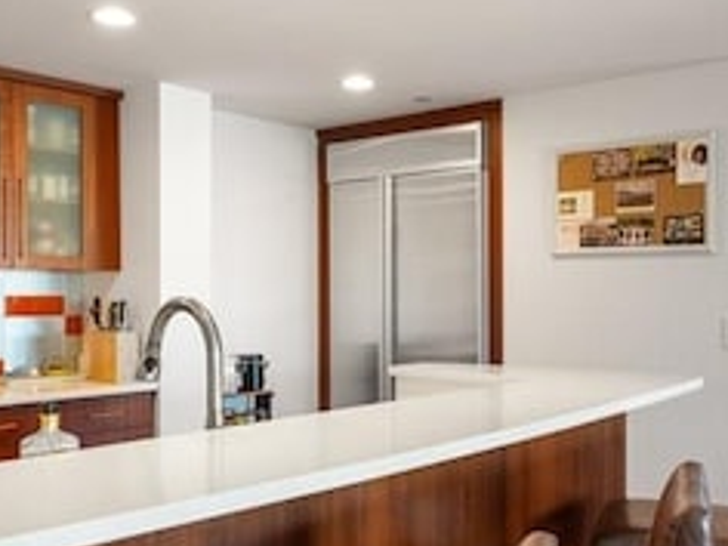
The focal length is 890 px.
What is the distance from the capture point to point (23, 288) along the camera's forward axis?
4.08 meters

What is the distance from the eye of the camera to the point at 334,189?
16.5 feet

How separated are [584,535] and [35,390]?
88.6 inches

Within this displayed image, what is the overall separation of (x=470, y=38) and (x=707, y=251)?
1284mm

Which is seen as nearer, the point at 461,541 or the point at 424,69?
the point at 461,541

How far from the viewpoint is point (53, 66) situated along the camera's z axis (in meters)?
3.70

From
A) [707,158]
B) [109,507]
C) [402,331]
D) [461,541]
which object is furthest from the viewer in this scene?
[402,331]

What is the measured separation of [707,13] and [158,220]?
2360mm

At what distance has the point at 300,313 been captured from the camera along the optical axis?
5.05 metres

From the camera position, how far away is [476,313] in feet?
14.4

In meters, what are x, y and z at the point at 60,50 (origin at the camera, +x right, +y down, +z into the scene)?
(-1.15, -0.84, 3.48)

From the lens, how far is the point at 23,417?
3464 mm

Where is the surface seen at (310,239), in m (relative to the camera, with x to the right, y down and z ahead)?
(-0.30, -0.19, 5.10)

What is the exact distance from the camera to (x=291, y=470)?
128 cm

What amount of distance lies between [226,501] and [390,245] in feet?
11.9

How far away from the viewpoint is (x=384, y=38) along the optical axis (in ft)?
10.7

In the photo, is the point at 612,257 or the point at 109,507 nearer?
the point at 109,507

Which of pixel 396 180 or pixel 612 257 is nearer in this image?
pixel 612 257

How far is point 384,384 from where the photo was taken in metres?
4.75

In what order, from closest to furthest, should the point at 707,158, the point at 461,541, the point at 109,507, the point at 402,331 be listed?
the point at 109,507
the point at 461,541
the point at 707,158
the point at 402,331

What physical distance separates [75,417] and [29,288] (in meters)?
0.82

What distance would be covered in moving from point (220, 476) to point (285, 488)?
0.33 ft

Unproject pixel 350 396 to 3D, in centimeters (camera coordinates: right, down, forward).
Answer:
(-7, 70, 498)
